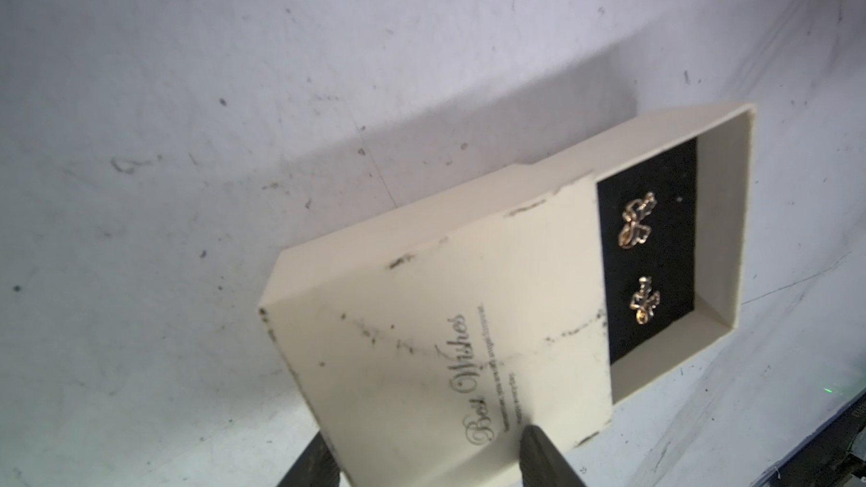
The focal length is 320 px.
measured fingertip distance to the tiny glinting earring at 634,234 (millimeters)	90
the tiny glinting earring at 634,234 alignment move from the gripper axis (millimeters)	right 70, then up 48
